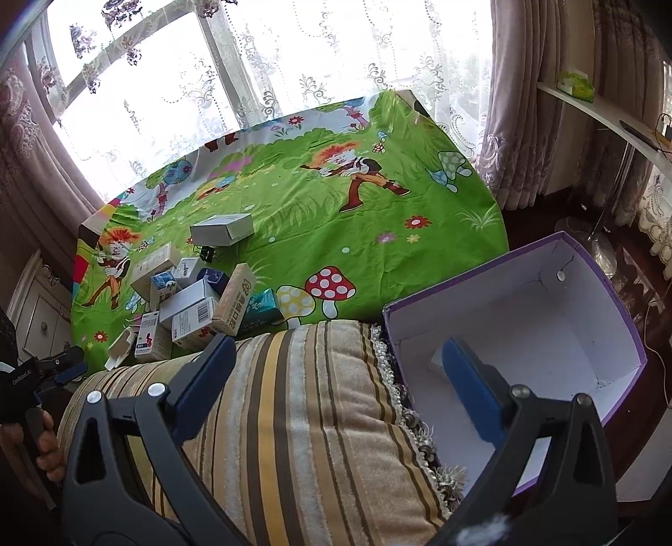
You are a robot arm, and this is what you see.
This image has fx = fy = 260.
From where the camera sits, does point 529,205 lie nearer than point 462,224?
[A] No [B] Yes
A

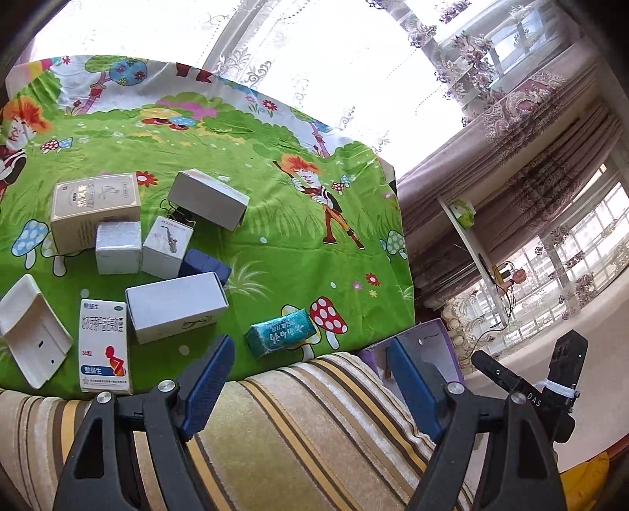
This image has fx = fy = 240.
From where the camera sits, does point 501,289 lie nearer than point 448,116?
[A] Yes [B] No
B

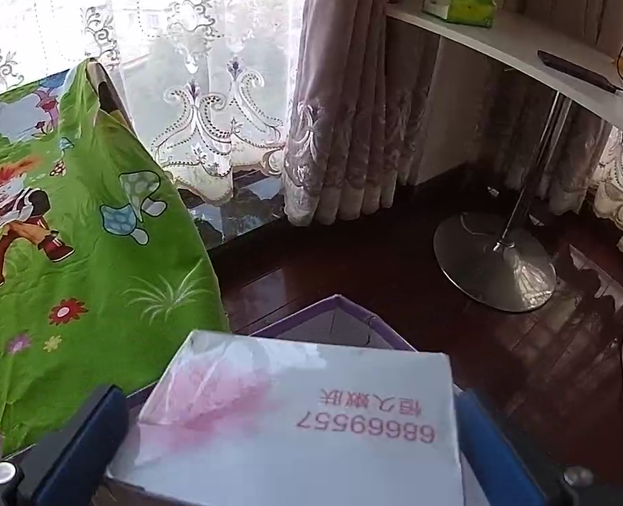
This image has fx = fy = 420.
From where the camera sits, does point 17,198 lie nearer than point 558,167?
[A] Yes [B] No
A

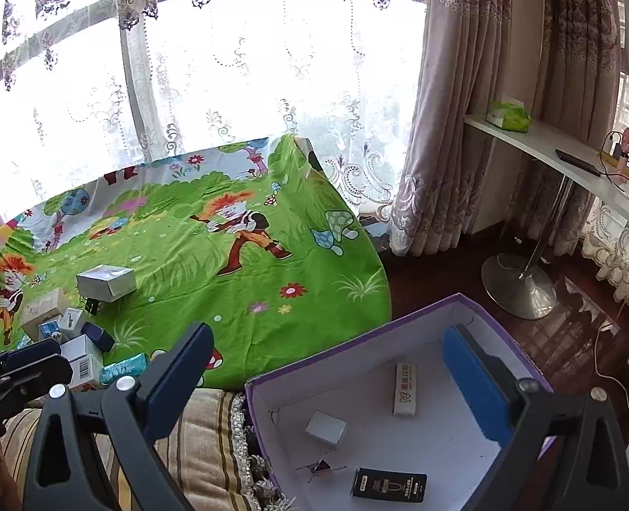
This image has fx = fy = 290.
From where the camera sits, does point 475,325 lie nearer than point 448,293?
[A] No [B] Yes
B

